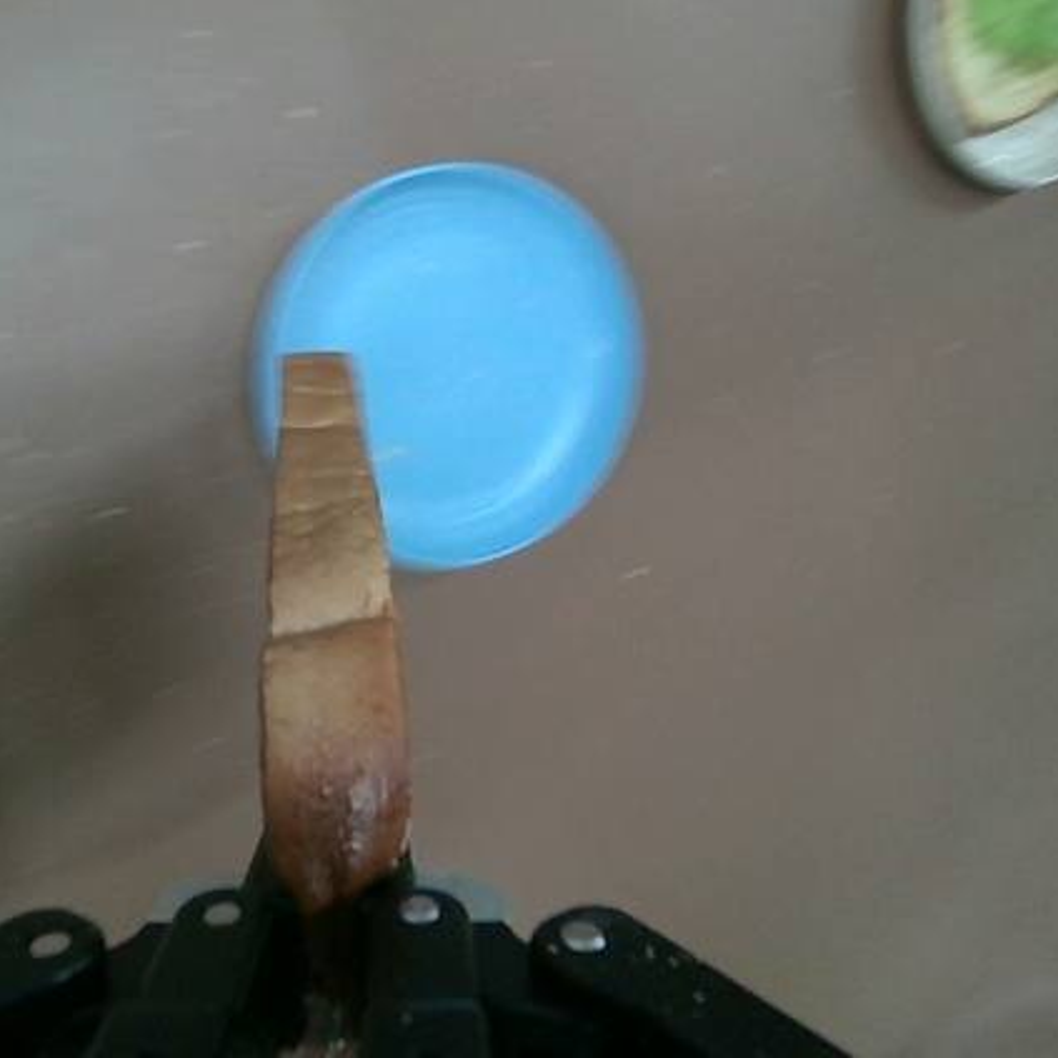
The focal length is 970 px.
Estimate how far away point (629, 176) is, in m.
0.53
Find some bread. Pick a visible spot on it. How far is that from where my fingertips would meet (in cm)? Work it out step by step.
Where the fingertips would meet: pixel (340, 834), depth ≈ 16.4 cm
Bread: pixel (333, 739), depth ≈ 12.3 cm
Forward = object depth − fingertip depth = 12.3 − 16.4 = -4.1 cm
Right of the fingertips ≈ 0.2 cm
Down from the fingertips ≈ -2.8 cm
Straight-line distance = √(forward² + right² + down²) = √((-4.1)² + 0.2² + (-2.8)²) = 5.0 cm
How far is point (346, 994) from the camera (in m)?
0.12
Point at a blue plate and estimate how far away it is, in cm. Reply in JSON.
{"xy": [473, 288], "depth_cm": 49.2}
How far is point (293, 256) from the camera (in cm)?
43.9
